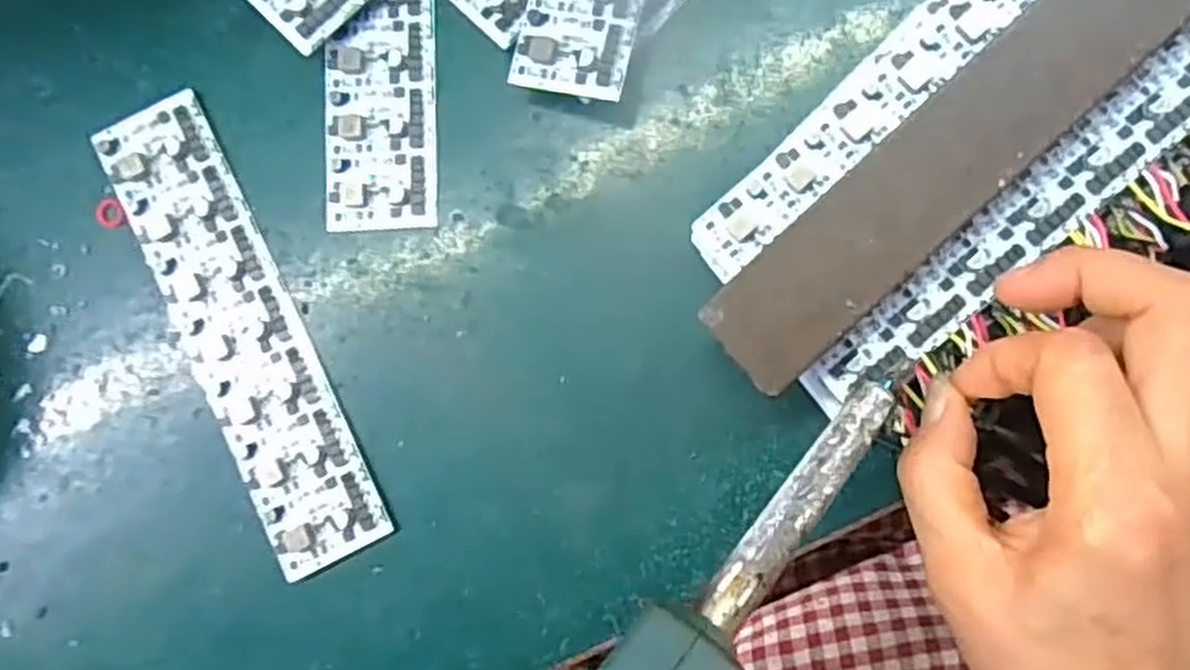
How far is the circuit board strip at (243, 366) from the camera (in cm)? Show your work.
Opposite edges: (138, 112), (342, 561)
Physical size ≈ 17.5 cm
Size in the image = sqrt((342 - 138)^2 + (561 - 112)^2) = 493 px
Focal length ≈ 840 px
Depth = focal length * physical size / size in the image = 840 * 17.5 / 493 = 29.8 cm
